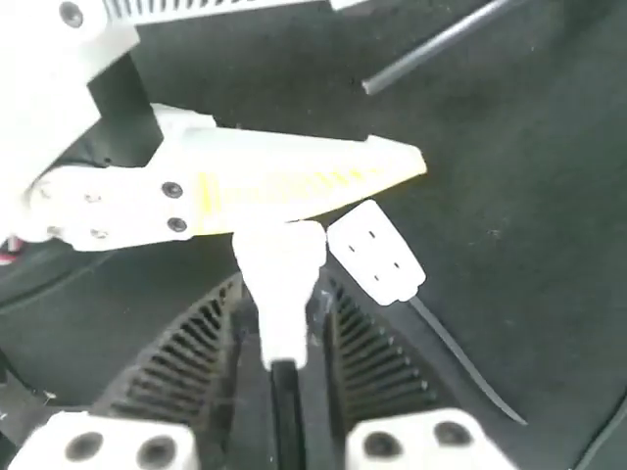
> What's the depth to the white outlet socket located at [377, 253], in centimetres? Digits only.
21.7
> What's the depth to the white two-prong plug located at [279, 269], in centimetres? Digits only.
11.5
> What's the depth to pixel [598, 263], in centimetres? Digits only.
23.5
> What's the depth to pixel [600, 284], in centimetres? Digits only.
24.0
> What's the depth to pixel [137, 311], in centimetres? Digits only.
23.9
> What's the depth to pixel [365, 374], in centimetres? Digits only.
9.3
